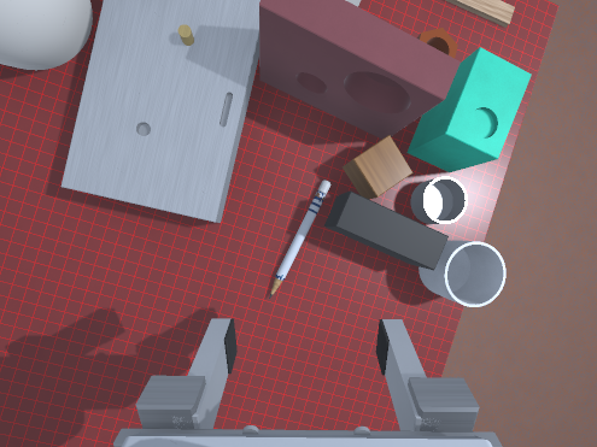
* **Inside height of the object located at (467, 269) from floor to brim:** 3.8 centimeters
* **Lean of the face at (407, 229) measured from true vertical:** 90 degrees
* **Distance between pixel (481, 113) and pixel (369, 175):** 8.6 centimeters
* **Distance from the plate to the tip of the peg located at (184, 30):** 1.0 centimeters
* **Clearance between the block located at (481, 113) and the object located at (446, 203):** 1.1 centimeters
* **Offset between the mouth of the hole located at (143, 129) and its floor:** 0.5 centimeters
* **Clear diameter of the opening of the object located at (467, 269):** 4.5 centimeters
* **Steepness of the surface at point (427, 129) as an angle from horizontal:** 90 degrees
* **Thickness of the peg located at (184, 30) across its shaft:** 0.8 centimeters
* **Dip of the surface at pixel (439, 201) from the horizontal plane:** 0 degrees
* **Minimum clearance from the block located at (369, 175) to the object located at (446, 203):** 1.9 centimeters
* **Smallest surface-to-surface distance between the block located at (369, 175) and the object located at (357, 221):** 0.6 centimeters
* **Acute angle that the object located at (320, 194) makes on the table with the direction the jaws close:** 63 degrees
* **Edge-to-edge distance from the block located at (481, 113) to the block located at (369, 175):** 2.1 centimeters
